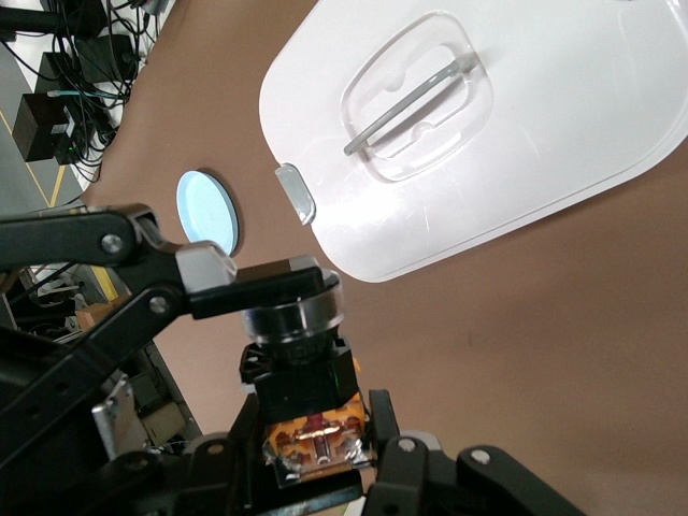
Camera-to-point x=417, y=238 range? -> 353 millimeters
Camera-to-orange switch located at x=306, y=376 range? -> 137 millimeters
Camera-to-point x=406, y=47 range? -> 307 millimeters
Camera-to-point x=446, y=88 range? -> 297 millimeters
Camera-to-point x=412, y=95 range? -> 274 millimeters
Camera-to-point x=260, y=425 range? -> 140 millimeters
